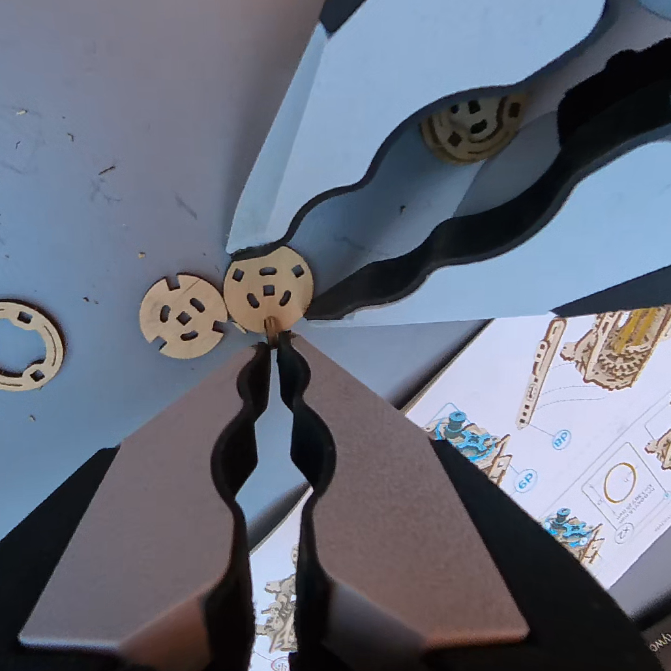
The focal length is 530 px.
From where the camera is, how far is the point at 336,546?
7.4cm

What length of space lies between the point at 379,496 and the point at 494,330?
10.7cm

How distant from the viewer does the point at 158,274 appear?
142mm

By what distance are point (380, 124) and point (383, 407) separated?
5.2 cm

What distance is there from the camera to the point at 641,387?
20.5 centimetres

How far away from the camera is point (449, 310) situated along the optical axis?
12.6 centimetres

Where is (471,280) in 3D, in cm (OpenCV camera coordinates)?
(2.8, -1.1, 11.8)

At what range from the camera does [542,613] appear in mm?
67

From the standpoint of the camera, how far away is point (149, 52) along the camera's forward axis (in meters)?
0.126

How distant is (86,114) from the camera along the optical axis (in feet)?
0.412

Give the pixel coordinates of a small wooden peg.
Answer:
[270, 325]

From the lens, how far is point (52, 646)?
0.056 m

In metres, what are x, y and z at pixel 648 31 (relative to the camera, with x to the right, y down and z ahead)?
(0.082, -0.079, 0.161)
